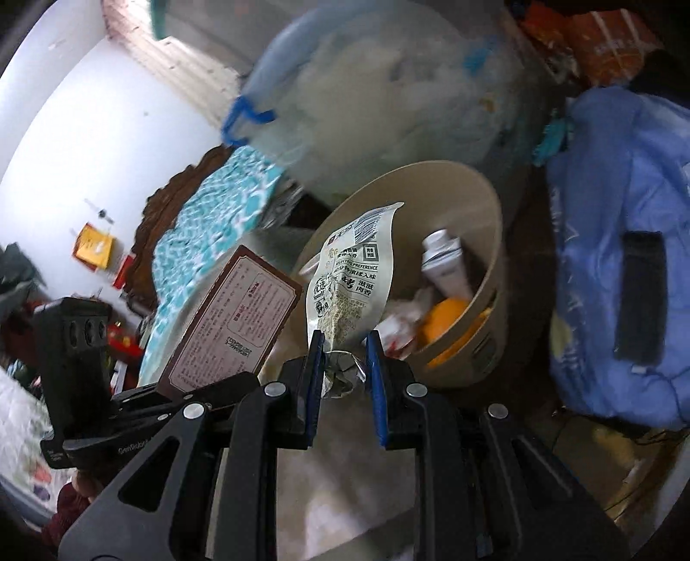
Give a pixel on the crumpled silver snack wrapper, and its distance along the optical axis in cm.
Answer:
(352, 281), 14.4 cm

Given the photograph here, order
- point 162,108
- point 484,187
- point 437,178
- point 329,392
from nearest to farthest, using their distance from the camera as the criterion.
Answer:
point 329,392, point 484,187, point 437,178, point 162,108

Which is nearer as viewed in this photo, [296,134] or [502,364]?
[502,364]

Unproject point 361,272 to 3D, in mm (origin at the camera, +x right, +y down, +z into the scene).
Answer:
(9, -3, 145)

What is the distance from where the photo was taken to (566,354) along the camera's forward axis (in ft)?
0.71

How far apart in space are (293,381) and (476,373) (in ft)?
0.67

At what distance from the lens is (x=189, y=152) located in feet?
6.34

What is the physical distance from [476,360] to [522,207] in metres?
0.29

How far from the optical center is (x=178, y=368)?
0.14m

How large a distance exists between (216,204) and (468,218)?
190.2 centimetres

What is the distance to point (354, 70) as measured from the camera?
0.574 ft

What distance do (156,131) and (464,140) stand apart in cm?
263.8

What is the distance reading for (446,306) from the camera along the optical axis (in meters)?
0.28

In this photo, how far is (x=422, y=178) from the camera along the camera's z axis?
0.24 metres

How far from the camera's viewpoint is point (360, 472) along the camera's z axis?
4.57 inches

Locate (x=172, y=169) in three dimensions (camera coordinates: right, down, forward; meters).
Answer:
(-1.558, -0.974, 1.893)

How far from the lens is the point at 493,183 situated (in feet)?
0.95

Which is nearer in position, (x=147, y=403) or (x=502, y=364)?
(x=147, y=403)
